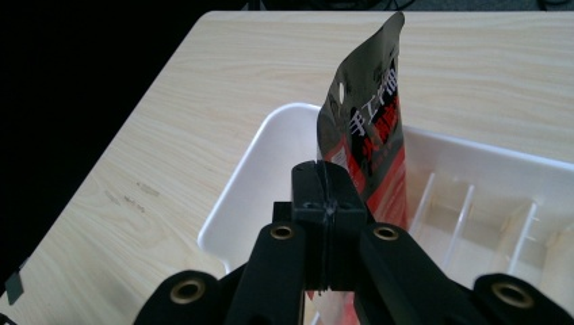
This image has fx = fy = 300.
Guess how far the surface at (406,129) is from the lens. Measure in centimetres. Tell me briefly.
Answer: The camera is separated from the surface at (406,129) by 17.2 centimetres.
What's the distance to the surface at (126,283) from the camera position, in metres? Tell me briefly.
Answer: From the viewpoint of this photo, the surface at (126,283) is 0.329 metres away.
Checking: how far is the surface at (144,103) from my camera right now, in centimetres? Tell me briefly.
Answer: The depth of the surface at (144,103) is 47.4 centimetres.
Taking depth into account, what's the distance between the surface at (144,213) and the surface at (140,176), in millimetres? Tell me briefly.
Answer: Measured in 3D, the distance from the surface at (144,213) to the surface at (140,176) is 59 millimetres.
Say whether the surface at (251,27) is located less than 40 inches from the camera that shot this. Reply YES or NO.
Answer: YES
